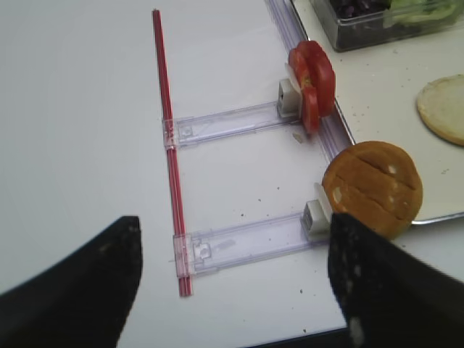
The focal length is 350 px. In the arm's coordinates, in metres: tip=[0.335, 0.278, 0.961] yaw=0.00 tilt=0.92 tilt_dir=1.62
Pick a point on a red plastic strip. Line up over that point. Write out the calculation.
Red plastic strip: at (175, 181)
Spot straight below the gripper: (248, 317)
Gap right in the image ≈ -0.072 m
Gap up in the image ≈ 0.131 m
Image right, in the arm's axes = (cos(yaw), sin(yaw)) = (cos(0.00), sin(0.00)) = (1.000, 0.000)
Image up, in the arm's axes = (-sin(yaw), cos(yaw)) = (0.000, 1.000)
Move = gap right × image right + gap up × image up = -0.072 × (1.000, 0.000) + 0.131 × (0.000, 1.000) = (-0.072, 0.131) m
Goal = tip + move = (0.335, 0.278) + (-0.072, 0.131) = (0.263, 0.409) m
Distance to move = √((-0.072)² + 0.131²) = 0.149 m
Lined up before the move (within 0.02 m)? 0.149 ≥ 0.02, so no
